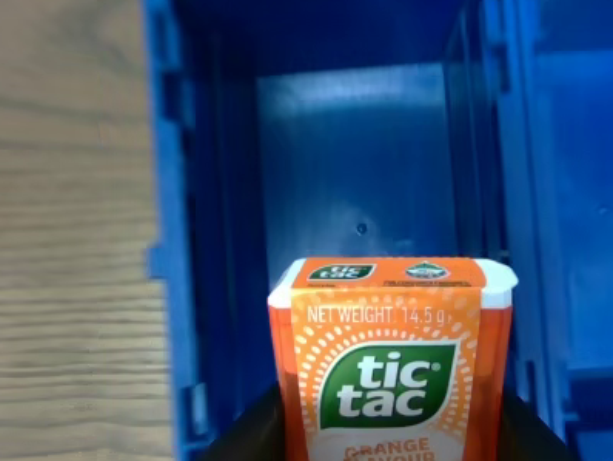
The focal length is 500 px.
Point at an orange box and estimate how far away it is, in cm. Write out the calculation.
Pixel: (390, 324)
Edge pixels: (281, 382), (502, 382)
Size in pixels = 502 - 281 = 221 px
True size ~ 3.5 cm
Depth = focal length * true size / size in pixels = 500 * 3.5 / 221 = 7.9 cm
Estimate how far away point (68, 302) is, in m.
0.215
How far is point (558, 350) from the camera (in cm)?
13.1
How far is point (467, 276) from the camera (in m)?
0.080
